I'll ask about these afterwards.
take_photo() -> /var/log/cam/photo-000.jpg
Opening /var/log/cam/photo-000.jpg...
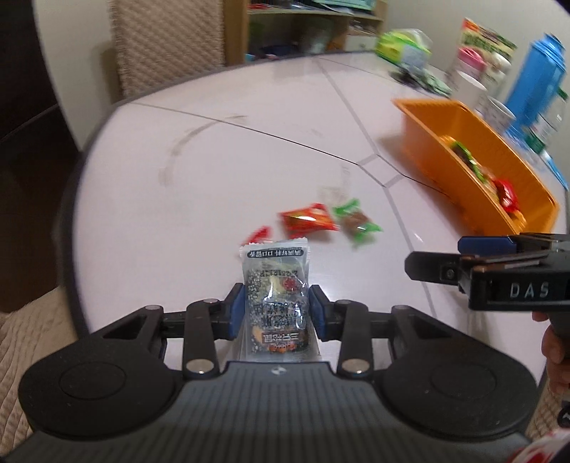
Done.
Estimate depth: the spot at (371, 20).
110.5cm.
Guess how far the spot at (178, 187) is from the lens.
27.3cm.
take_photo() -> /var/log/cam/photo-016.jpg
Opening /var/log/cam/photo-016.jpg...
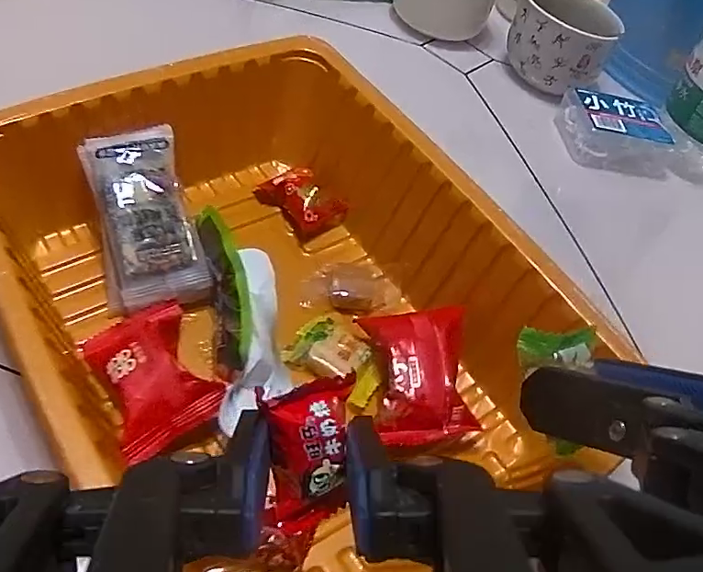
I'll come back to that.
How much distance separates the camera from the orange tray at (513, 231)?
30.5cm.
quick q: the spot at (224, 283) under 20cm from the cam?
No.
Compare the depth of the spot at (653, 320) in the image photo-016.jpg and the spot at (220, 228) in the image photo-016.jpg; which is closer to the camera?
The spot at (220, 228) in the image photo-016.jpg.
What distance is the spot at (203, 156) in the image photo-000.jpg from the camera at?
30.5cm.
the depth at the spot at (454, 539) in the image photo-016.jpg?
8.1cm.
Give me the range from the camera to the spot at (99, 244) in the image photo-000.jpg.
22.4cm.
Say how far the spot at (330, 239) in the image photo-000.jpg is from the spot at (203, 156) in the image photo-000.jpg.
17.9cm.
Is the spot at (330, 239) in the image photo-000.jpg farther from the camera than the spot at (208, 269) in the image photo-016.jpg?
No.
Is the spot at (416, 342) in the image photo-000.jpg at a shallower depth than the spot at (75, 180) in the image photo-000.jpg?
Yes.
